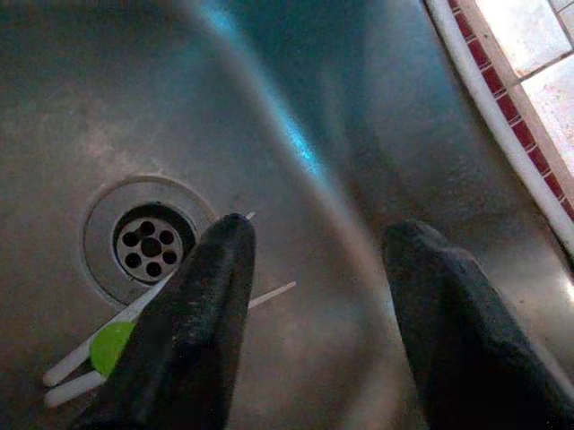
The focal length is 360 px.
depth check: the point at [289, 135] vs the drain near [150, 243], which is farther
The point at [289, 135] lies farther out.
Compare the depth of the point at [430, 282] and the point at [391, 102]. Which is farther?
The point at [391, 102] is further.
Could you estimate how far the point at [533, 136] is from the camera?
Close to 22.7 centimeters.
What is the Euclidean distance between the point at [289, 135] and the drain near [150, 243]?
Best guess: 13.3 centimeters.
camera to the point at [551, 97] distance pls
Roughly 25.9 centimeters.
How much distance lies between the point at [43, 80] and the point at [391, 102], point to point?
Best guess: 20.7 centimeters.
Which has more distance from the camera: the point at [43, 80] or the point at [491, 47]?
The farther one is the point at [491, 47].
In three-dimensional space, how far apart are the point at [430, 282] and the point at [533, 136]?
Just about 21.1 centimeters.
